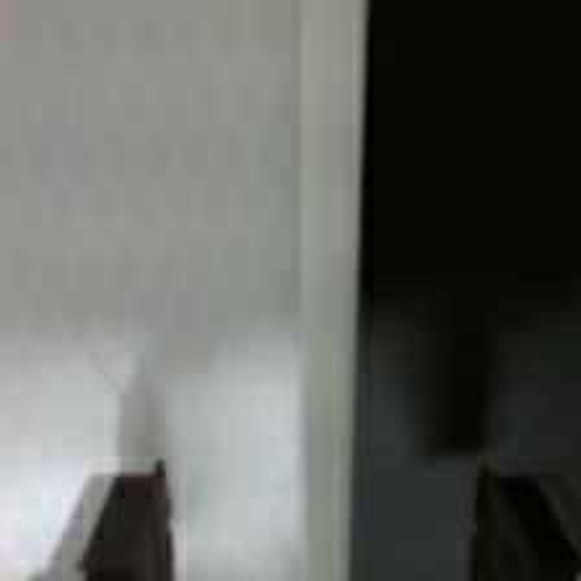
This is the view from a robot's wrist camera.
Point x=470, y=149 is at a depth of 88 millimeters.
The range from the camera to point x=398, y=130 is 87 millimeters.
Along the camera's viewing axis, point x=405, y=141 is 88 millimeters out.
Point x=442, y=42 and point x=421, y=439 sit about 52 millimeters from each other.
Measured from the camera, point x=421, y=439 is 101 millimeters away.
